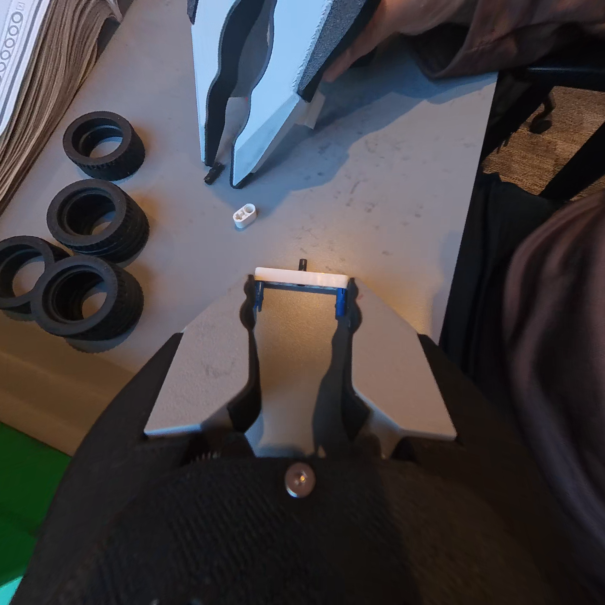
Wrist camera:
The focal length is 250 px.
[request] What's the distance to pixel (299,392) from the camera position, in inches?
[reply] 5.5 in
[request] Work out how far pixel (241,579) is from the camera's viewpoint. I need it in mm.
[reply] 39 mm
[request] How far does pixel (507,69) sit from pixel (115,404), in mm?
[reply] 350 mm
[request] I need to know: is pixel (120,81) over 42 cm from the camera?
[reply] no
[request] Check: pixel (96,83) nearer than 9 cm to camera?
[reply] no
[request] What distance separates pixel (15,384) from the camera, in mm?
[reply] 136 mm
